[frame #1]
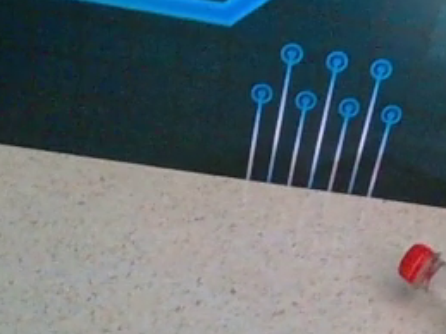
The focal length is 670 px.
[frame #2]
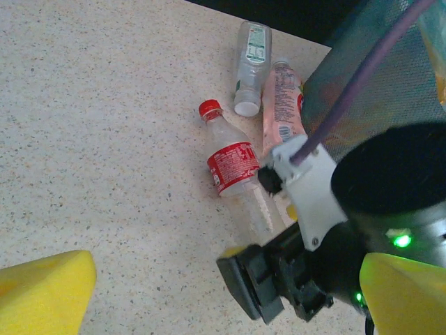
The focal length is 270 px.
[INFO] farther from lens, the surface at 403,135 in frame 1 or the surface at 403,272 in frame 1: the surface at 403,135 in frame 1
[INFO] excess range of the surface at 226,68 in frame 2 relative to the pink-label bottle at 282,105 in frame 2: 3 inches
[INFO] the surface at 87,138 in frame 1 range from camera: 24 inches
